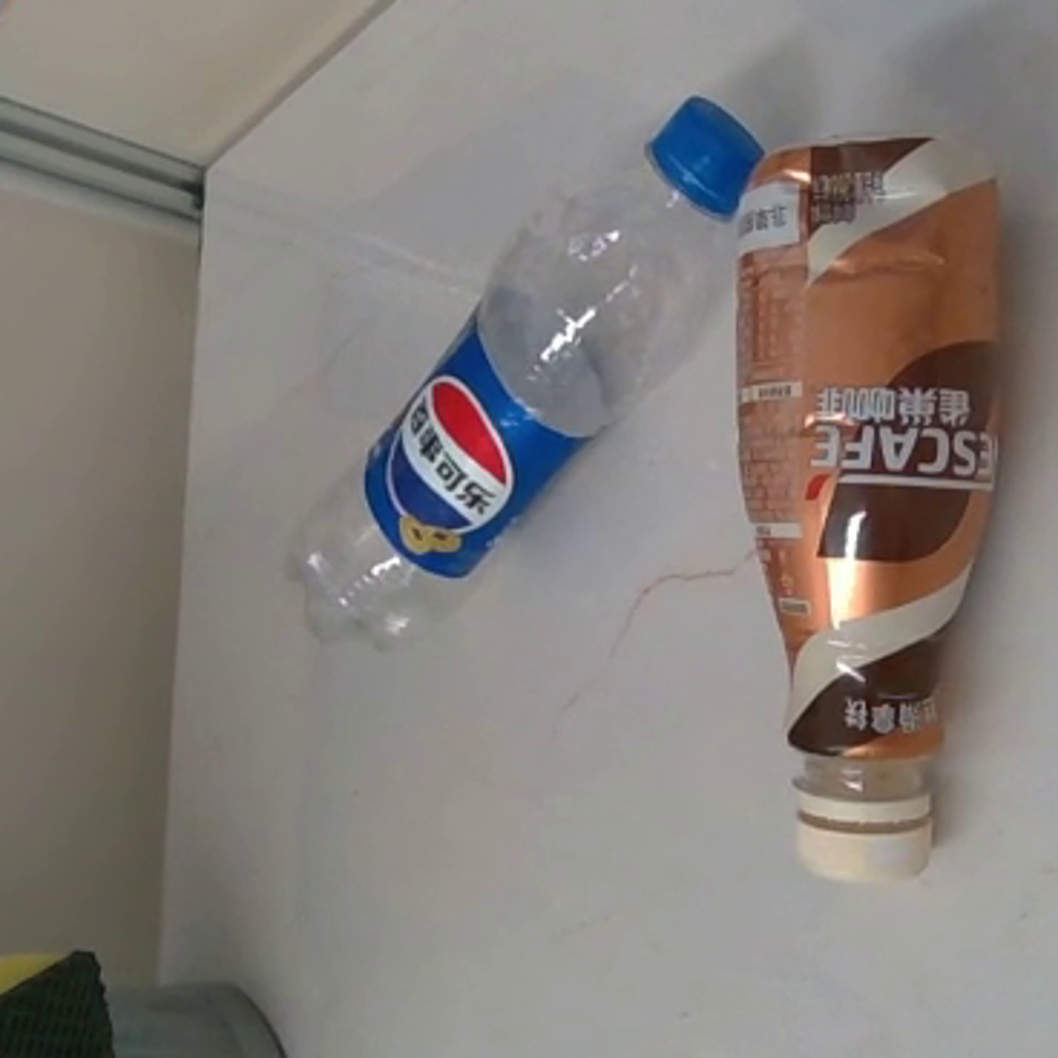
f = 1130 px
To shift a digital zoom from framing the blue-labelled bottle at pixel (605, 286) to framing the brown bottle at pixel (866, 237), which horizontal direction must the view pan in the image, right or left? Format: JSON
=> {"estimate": "right"}
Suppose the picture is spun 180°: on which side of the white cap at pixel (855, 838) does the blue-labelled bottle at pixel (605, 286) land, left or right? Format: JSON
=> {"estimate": "right"}
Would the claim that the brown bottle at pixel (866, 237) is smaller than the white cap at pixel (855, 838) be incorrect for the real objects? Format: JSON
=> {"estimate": "yes"}
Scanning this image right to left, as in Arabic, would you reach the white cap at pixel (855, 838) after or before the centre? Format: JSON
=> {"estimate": "before"}
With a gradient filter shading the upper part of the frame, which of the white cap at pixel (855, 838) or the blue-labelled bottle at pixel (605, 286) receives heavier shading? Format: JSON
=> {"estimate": "the blue-labelled bottle"}
